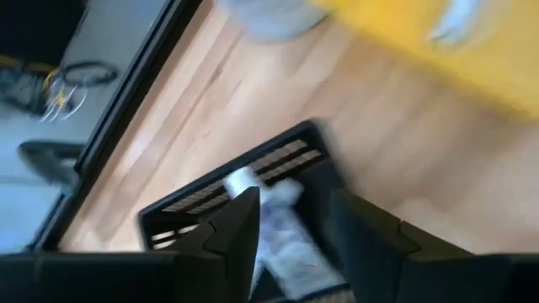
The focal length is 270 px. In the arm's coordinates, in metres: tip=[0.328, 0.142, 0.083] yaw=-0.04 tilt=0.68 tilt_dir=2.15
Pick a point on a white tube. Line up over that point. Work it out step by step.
White tube: pixel (282, 245)
Spot straight below the gripper: (341, 202)
Error right in the picture ≈ -0.031 m
Error up in the picture ≈ -0.026 m
Picture right, in the arm's axes = (cos(yaw), sin(yaw)) = (cos(-0.04), sin(-0.04)) = (0.999, -0.040)
Picture up, in the arm's axes = (-sin(yaw), cos(yaw)) = (0.040, 0.999)
Move = error right * picture right + error up * picture up = -0.031 * (0.999, -0.040) + (-0.026) * (0.040, 0.999) = (-0.032, -0.025) m
Goal = tip + move = (0.328, 0.142) + (-0.032, -0.025) = (0.296, 0.117) m
Distance to move = sqrt((-0.032)^2 + (-0.025)^2) = 0.041 m
Lined up before the move (within 0.02 m)? 0.041 >= 0.02, so no
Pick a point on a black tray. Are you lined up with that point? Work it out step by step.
Black tray: pixel (211, 198)
Spot straight below the gripper: (341, 202)
Error right in the picture ≈ -0.090 m
Error up in the picture ≈ 0.004 m
Picture right, in the arm's axes = (cos(yaw), sin(yaw)) = (cos(-0.04), sin(-0.04)) = (0.999, -0.040)
Picture up, in the arm's axes = (-sin(yaw), cos(yaw)) = (0.040, 0.999)
Move = error right * picture right + error up * picture up = -0.090 * (0.999, -0.040) + 0.004 * (0.040, 0.999) = (-0.090, 0.008) m
Goal = tip + move = (0.328, 0.142) + (-0.090, 0.008) = (0.238, 0.150) m
Distance to move = sqrt((-0.090)^2 + 0.008^2) = 0.090 m
Lined up (within 0.02 m)? 0.090 >= 0.02, so no
